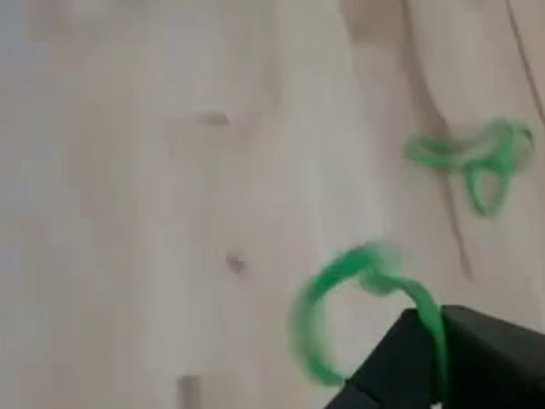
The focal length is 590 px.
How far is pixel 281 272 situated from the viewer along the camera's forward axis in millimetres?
348

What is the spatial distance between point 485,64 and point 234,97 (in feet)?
0.59

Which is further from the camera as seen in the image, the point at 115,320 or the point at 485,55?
the point at 485,55

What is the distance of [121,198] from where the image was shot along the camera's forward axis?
1.187 ft

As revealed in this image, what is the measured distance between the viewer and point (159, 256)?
350mm

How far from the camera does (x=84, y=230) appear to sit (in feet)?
1.16

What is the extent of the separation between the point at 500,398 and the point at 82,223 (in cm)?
31.8

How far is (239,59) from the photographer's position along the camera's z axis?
400 mm

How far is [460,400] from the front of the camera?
0.233ft

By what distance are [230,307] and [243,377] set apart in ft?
0.13

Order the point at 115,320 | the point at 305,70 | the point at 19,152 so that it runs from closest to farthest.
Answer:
the point at 115,320 < the point at 19,152 < the point at 305,70

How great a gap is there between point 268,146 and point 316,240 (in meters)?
0.07

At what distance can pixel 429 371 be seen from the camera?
75 mm

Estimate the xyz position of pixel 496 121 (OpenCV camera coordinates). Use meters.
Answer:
(0.155, -0.058, 0.392)

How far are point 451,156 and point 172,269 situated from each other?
19.0cm

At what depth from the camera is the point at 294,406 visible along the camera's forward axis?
321 millimetres

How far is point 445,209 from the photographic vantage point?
367 millimetres

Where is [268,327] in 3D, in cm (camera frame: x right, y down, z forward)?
(-0.1, 7.0, 33.6)

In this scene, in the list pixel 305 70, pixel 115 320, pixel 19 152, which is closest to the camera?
pixel 115 320

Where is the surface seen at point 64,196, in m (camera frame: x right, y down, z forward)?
(-0.116, -0.004, 0.361)

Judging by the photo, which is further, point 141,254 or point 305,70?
point 305,70

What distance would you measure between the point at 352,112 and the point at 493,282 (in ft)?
0.47
